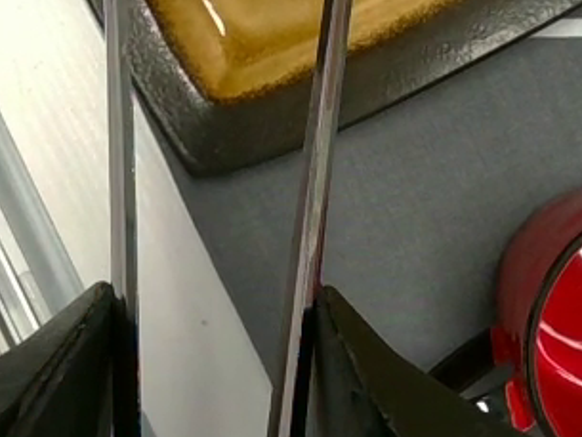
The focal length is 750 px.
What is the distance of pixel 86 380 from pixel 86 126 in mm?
224

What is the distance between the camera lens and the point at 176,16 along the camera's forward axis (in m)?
0.28

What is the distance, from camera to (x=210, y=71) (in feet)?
0.91

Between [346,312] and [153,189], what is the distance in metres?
0.19

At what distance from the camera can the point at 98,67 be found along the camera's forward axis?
298 mm

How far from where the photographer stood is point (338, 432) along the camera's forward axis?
7.8cm

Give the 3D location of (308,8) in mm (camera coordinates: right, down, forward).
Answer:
(6, -77, 275)

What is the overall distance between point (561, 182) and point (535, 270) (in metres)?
0.07

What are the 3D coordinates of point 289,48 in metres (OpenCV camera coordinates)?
(-0.001, -0.062, 0.275)

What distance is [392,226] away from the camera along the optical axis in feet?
0.93

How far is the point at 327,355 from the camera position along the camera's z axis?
0.10 meters

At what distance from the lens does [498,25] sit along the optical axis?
253 millimetres

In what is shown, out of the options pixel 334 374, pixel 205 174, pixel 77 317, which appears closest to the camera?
pixel 334 374

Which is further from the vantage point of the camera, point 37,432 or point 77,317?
point 77,317

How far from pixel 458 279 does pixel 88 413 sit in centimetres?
21.5

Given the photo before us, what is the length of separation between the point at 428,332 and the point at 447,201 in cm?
5.0

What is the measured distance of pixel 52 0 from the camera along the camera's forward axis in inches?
11.74

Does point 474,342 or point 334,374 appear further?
point 474,342

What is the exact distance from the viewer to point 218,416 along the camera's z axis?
30.4cm

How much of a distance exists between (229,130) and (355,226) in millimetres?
59

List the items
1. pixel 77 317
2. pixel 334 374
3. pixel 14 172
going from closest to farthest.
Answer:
pixel 334 374 < pixel 77 317 < pixel 14 172

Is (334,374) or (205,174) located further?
(205,174)

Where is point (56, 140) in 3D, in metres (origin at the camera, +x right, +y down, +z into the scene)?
(-0.097, -0.032, 0.303)
